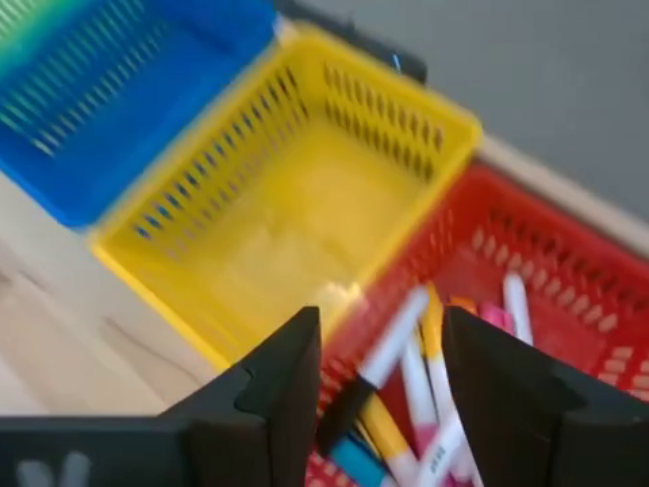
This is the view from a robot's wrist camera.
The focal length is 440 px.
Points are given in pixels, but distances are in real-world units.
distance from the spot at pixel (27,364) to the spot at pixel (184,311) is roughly 11.7 cm
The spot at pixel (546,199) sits 23.8 cm from the camera.
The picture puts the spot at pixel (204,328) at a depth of 20.0 cm.
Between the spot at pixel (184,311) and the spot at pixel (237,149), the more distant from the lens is the spot at pixel (237,149).
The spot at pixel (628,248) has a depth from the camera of 22.3 cm.
